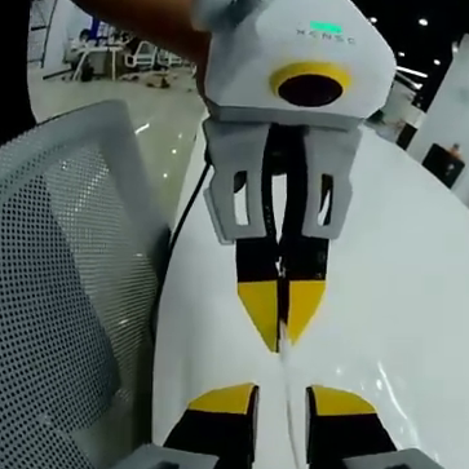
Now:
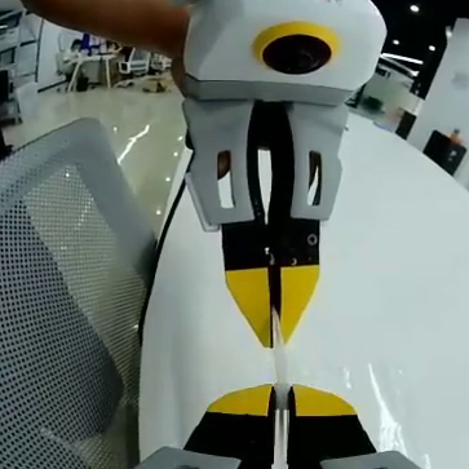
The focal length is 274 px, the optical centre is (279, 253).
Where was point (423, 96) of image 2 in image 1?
[424, 109]
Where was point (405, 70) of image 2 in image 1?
[408, 82]
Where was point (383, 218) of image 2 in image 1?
[386, 227]
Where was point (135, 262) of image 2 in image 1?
[148, 253]
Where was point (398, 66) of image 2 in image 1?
[402, 78]
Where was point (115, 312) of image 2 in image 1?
[125, 301]
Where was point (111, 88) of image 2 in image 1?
[116, 80]
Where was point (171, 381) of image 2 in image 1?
[183, 376]
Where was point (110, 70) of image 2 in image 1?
[116, 62]
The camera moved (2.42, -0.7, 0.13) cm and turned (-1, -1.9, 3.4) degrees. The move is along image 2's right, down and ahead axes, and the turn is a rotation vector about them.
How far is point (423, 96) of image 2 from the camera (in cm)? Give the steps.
In image 1: (424, 109)
Lens distortion: too large to triangulate
Depth by eye ~ 253.6 cm
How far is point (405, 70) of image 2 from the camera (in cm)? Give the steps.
In image 1: (408, 82)
Lens distortion: too large to triangulate
Depth by eye ~ 402.0 cm
